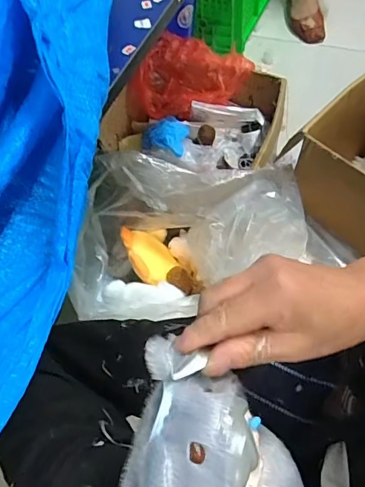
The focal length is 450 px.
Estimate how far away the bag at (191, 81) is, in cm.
89.6
